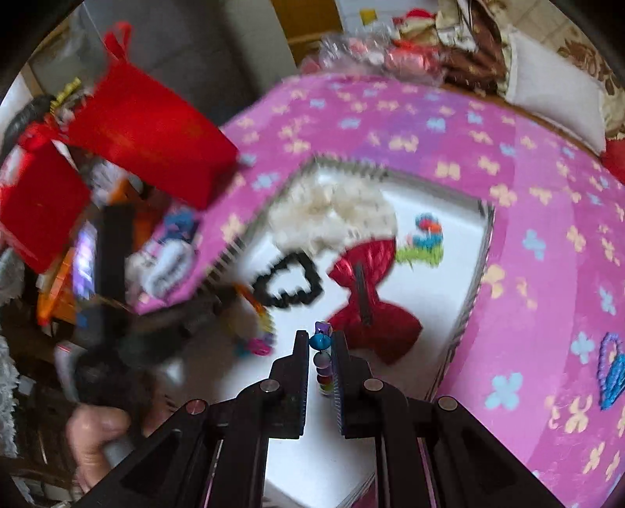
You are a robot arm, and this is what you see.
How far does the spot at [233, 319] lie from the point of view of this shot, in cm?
23.5 cm
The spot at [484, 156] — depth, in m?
0.266 m
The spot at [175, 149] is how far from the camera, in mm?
244 mm
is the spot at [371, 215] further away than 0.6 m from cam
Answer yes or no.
no
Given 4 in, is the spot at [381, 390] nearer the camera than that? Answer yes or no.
yes
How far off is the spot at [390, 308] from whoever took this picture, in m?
0.194 m
